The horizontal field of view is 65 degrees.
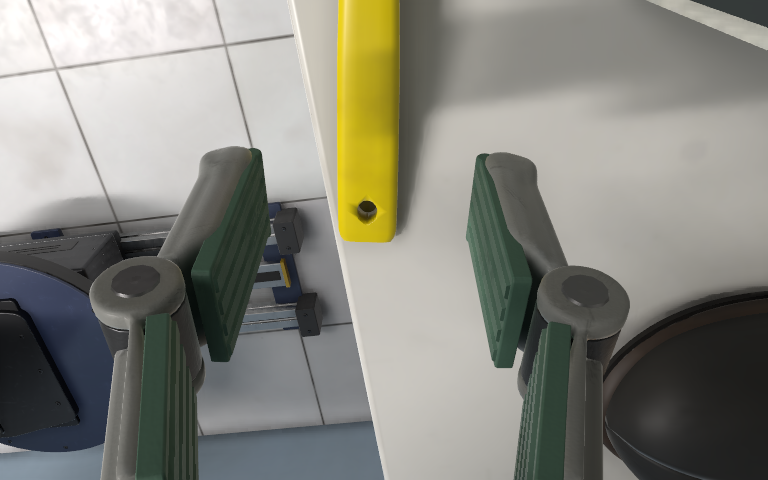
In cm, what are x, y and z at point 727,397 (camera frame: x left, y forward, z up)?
(-11.3, 20.0, -5.2)

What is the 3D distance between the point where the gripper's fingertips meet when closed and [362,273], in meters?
0.088

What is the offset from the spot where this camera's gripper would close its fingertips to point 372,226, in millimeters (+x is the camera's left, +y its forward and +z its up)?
(0, 69, 1)

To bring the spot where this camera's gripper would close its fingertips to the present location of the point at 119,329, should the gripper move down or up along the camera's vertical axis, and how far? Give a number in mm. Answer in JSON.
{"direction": "down", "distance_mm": 18}

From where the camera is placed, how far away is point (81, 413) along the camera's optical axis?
1120mm

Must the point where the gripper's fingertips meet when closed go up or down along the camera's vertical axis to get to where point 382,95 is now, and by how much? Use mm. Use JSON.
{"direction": "up", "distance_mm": 38}

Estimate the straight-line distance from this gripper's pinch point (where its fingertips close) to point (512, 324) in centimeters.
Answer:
4.1

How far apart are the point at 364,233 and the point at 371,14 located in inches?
2.94

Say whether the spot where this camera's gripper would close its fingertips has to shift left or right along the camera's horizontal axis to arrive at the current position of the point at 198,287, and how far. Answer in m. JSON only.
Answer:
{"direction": "left", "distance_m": 0.029}

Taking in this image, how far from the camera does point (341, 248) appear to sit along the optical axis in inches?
8.57

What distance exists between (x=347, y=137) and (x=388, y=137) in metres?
0.012

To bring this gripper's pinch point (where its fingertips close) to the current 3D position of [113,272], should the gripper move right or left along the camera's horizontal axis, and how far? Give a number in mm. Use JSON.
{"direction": "left", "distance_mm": 42}

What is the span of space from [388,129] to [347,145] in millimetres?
14

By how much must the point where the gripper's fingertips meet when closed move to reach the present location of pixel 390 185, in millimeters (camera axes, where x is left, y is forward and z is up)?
(-6, 58, 14)

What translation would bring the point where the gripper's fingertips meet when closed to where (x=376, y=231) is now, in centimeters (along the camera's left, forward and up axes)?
(-0.1, 7.0, 0.0)

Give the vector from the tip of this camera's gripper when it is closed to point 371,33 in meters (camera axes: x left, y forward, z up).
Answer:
(0.000, 0.027, 0.052)

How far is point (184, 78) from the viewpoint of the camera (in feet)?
3.449

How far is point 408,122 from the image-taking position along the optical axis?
0.636 feet

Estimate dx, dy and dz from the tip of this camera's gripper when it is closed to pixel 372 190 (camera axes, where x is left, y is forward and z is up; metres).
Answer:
(0.000, 0.059, 0.013)

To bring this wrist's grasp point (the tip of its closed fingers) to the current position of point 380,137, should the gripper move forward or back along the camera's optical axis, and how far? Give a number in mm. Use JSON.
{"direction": "forward", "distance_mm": 47}
